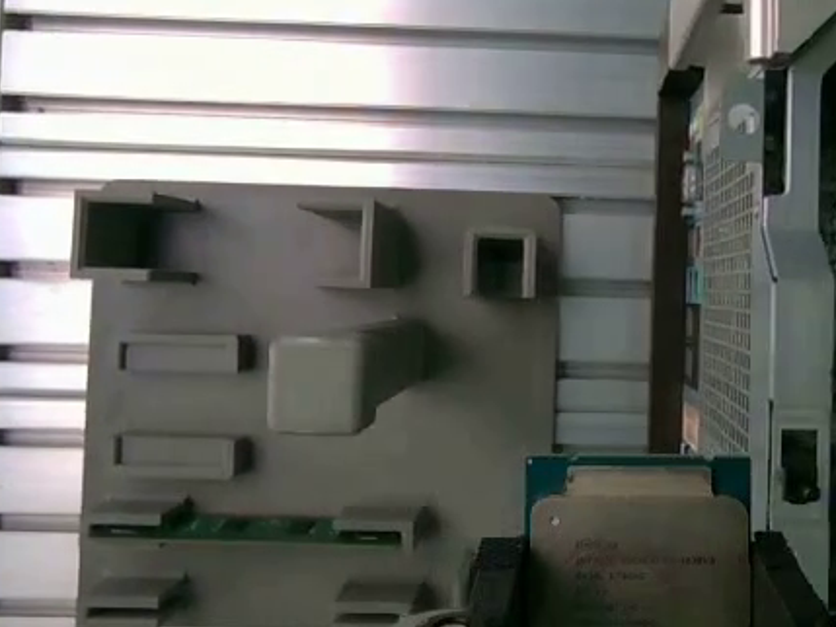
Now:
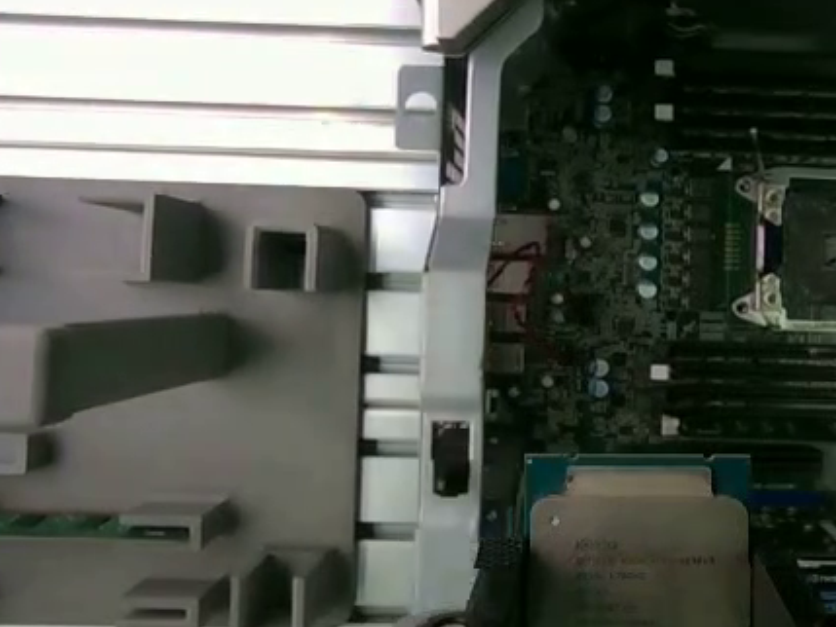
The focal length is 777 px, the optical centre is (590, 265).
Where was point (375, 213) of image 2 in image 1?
[567, 218]
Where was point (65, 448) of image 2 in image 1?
[265, 454]
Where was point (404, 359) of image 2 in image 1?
[602, 364]
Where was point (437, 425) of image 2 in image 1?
[785, 432]
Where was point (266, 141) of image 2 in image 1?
[458, 147]
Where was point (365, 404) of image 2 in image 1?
[558, 409]
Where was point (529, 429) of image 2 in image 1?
hidden
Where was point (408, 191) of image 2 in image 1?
[601, 197]
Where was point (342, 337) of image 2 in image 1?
[536, 343]
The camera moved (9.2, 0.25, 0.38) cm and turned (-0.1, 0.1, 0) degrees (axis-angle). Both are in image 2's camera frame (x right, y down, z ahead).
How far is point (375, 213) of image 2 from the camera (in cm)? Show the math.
Same point in image 1: (567, 218)
Lens distortion: small
With the camera's turn undone = (567, 218) rotated by (0.1, -0.1, 0) degrees = (566, 217)
Parallax in x = 566 - 375 = 191 px
Pixels from centre = 566 - 590 = -24 px
Depth = (focal length * move right - pixels from centre * move ahead) / parallax = (777 * 9.2 - (-24) * 0.38) / 191 = (7148.4 - (-9.12)) / 191 = 7157.52 / 191 = 37.5 cm
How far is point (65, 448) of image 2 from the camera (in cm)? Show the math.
Same point in image 1: (265, 454)
Lens distortion: small
With the camera's turn undone = (265, 454) rotated by (0.1, -0.1, 0) degrees = (264, 453)
Parallax in x = 264 - 65 = 199 px
Pixels from centre = 264 - 590 = -326 px
Depth = (focal length * move right - pixels from centre * move ahead) / parallax = (777 * 9.2 - (-326) * 0.38) / 199 = (7148.4 - (-123.88)) / 199 = 7272.28 / 199 = 36.5 cm
